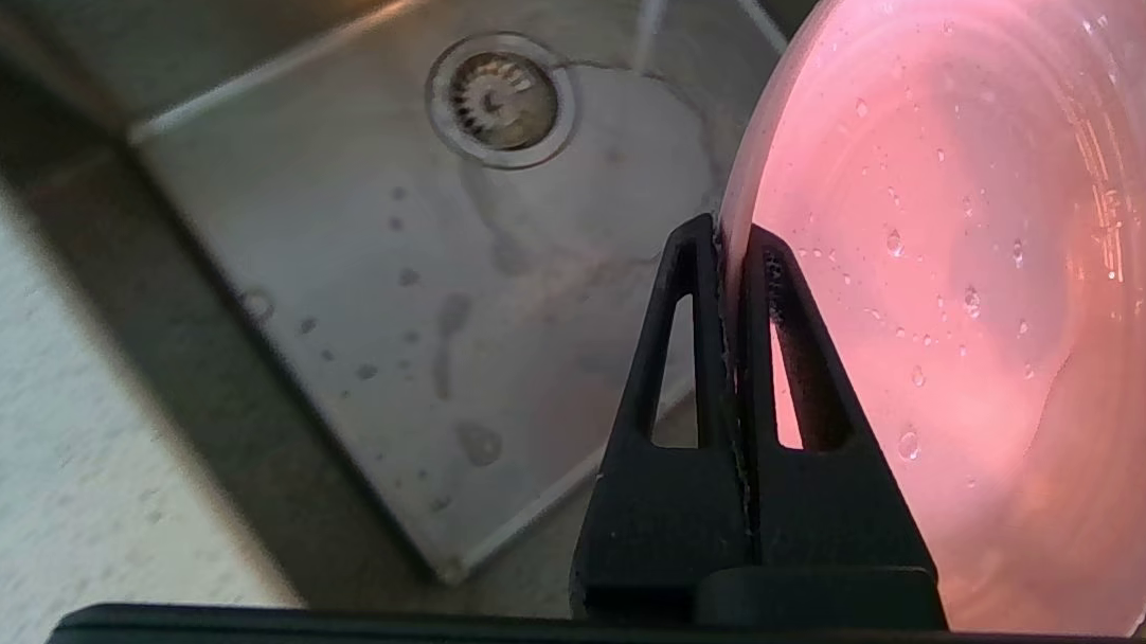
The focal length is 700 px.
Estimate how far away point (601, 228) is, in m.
0.542
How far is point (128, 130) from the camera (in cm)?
46.9
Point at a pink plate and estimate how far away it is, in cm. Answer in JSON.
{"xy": [972, 171], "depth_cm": 19.2}
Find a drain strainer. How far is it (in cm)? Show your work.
Pixel: (502, 91)
Opposite edges: (429, 101), (573, 101)
Size in the image = 573 - 429 = 144 px
Actual size ≈ 11.1 cm
Depth = focal length × actual size / size in the image = 700 × 11.1 / 144 = 54.0 cm
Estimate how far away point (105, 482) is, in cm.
24.2
